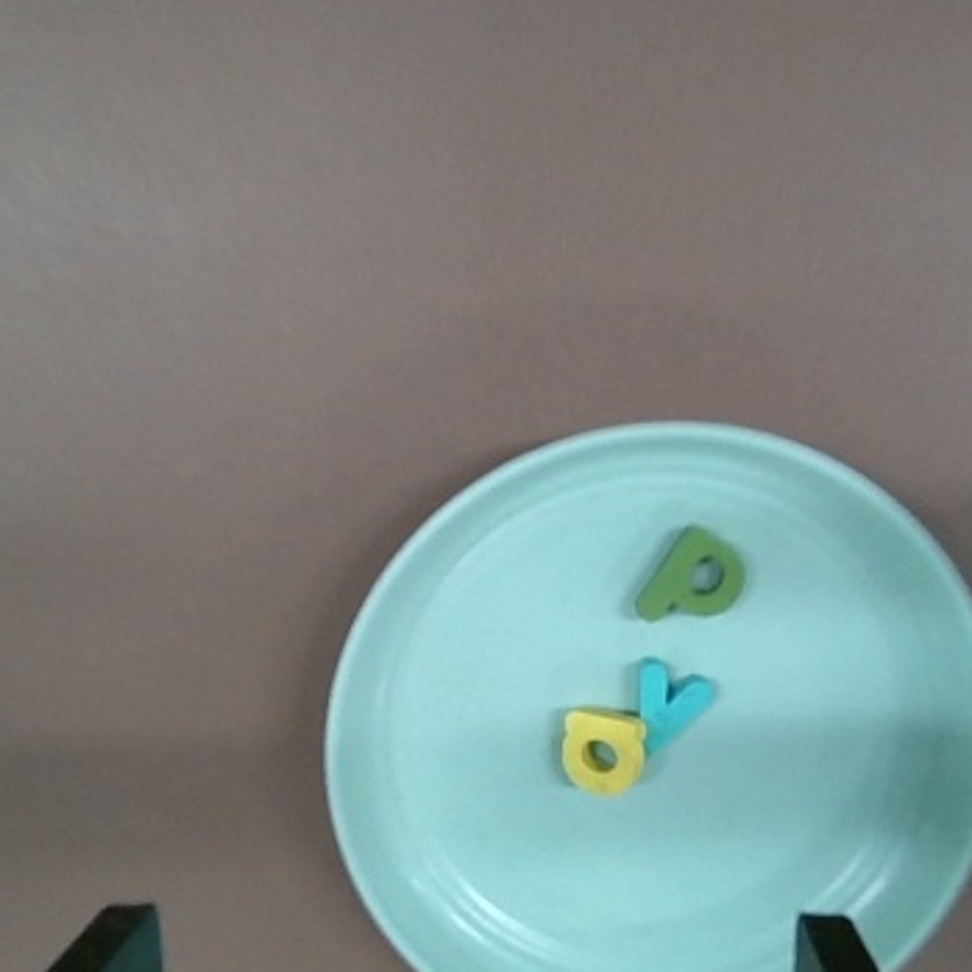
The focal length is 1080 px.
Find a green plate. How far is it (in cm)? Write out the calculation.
Position in the image: (775, 853)
Endpoints: (370, 916), (953, 566)
Size in the image = sqrt((953 - 370)^2 + (916 - 566)^2) = 680 px
True size ≈ 19.8 cm
Depth = focal length * true size / size in the image = 1080 * 19.8 / 680 = 31.4 cm
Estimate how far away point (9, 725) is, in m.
0.335
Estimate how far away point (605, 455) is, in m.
0.305
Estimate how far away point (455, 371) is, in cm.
31.9
